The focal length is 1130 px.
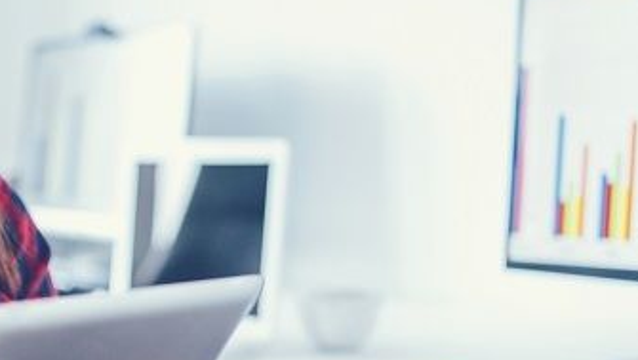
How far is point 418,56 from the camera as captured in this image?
173 cm

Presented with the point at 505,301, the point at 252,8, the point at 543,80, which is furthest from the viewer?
the point at 252,8

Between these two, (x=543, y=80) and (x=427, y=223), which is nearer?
(x=543, y=80)

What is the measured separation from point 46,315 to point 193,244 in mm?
1010

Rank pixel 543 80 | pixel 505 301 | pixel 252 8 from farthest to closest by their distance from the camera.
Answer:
1. pixel 252 8
2. pixel 505 301
3. pixel 543 80

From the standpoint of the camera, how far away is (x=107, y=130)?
75.2 inches

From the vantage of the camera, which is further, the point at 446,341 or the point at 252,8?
the point at 252,8

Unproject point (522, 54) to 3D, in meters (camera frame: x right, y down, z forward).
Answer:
(0.25, -0.15, 1.39)

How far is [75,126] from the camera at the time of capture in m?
1.99

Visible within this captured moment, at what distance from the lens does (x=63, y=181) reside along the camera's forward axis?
6.57ft

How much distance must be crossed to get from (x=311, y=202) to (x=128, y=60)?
387 millimetres

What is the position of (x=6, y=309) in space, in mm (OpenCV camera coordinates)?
(-166, 69, 593)

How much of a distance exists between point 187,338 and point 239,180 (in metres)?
0.90

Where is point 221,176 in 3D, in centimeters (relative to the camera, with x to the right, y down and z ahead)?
(-14, -1, 163)

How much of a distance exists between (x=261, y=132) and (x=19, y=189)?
537 millimetres

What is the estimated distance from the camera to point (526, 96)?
1.39 meters

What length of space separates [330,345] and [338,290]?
0.23 ft

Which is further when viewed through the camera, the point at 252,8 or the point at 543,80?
the point at 252,8

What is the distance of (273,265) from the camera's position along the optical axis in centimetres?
155

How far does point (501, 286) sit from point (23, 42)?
52.2 inches

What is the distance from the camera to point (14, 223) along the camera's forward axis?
1.12 metres

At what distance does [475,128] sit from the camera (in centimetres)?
166

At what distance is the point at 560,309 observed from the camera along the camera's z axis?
5.18ft
